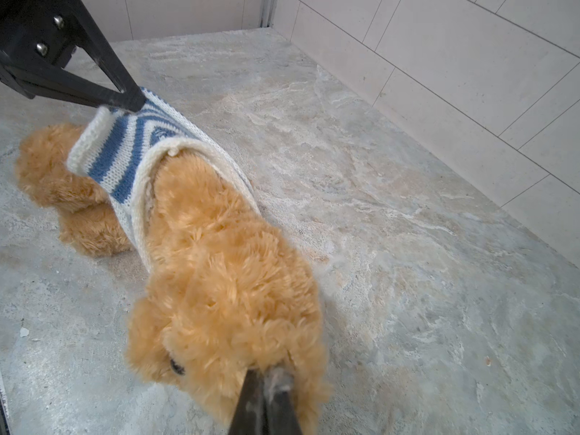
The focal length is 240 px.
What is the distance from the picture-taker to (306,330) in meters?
0.10

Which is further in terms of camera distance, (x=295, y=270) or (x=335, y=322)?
(x=335, y=322)

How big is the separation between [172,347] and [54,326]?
0.19 meters

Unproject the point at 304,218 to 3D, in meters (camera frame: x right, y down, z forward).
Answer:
(0.018, 0.003, 0.353)

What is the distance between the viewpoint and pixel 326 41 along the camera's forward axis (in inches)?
25.82

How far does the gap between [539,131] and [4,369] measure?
753mm

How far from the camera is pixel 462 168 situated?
0.56 m

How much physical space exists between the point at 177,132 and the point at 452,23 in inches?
21.79

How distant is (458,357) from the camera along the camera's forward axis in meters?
0.31

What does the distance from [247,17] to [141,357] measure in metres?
0.83

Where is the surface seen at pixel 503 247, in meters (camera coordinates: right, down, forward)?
(0.345, 0.048, 0.451)

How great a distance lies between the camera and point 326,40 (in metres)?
0.66

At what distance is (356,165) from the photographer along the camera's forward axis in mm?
461

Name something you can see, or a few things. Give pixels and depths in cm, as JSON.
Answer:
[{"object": "blue-and-white striped shirt", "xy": [123, 151], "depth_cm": 15.5}]

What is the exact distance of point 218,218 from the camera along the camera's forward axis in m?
0.13

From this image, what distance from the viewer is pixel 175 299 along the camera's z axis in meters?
0.11

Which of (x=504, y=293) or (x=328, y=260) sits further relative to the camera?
(x=504, y=293)
